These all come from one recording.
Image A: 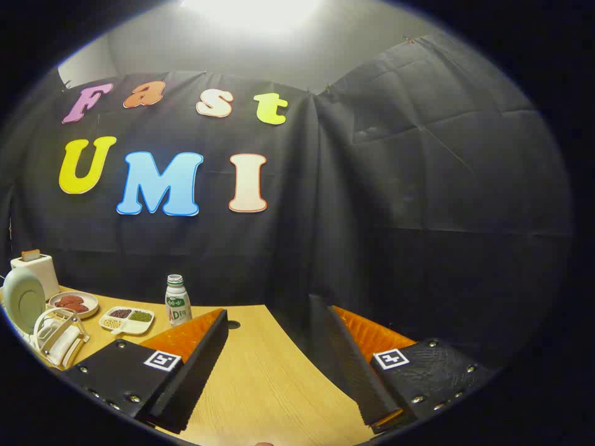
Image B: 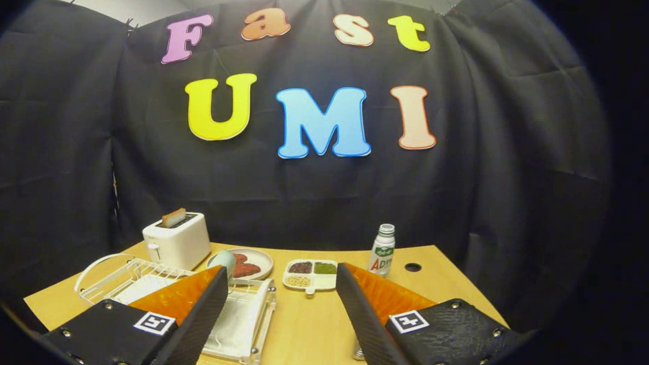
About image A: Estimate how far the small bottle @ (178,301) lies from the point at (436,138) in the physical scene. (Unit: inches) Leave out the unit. 37.7
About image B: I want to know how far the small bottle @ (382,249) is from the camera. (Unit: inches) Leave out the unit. 18.4
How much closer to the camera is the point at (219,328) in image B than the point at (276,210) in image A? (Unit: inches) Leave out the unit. 23.5
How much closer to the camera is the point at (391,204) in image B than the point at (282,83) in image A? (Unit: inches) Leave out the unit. 5.3
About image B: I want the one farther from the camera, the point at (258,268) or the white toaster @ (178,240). point at (258,268)
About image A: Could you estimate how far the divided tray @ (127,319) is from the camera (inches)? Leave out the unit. 12.9
